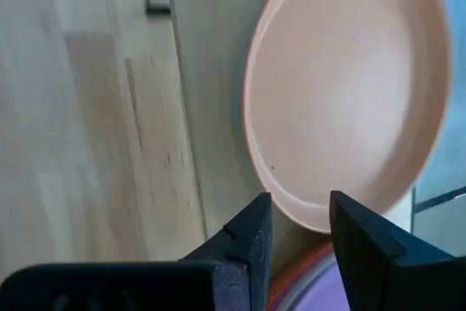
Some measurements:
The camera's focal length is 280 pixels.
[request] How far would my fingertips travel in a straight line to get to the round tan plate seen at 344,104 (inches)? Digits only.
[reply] 4.8
